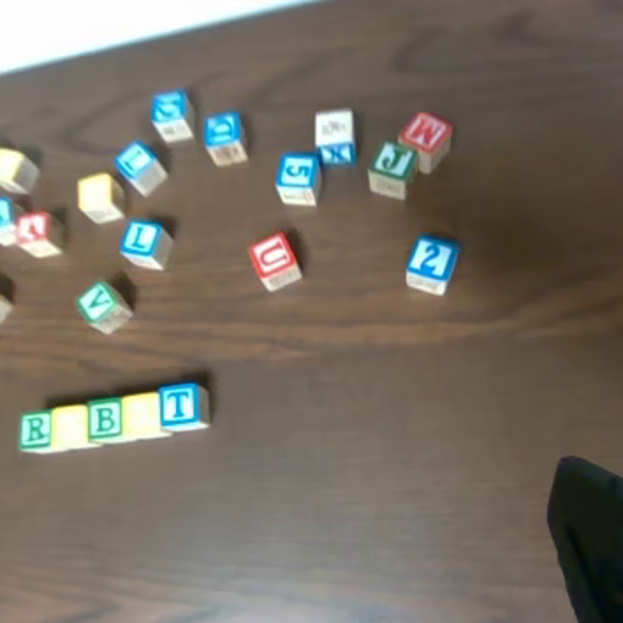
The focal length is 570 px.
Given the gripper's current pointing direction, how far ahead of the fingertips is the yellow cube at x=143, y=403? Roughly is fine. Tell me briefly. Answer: About 29 cm, forward only.
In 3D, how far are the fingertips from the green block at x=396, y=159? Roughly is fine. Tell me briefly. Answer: roughly 40 cm
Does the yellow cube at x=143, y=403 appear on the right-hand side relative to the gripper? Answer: no
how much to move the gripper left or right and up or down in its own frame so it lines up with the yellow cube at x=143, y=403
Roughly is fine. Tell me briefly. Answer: You'd move 8 cm left and 17 cm down.
